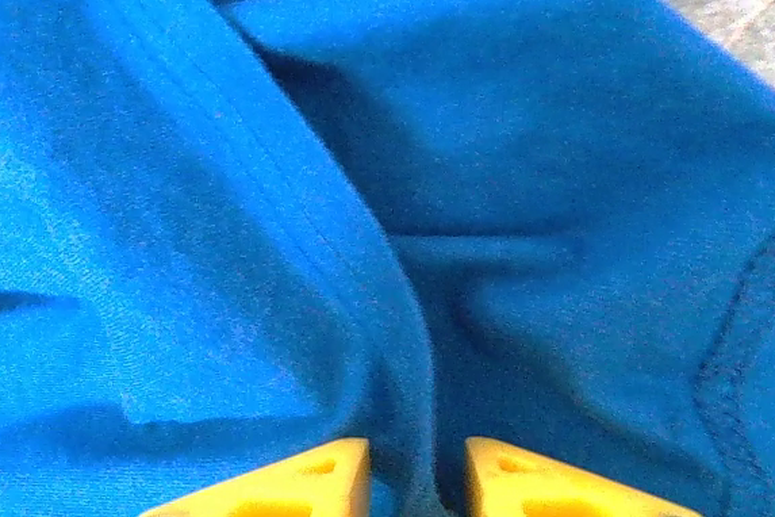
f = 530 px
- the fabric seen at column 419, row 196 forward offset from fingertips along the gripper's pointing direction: 2.0 cm
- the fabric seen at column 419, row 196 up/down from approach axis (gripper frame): 4.2 cm up
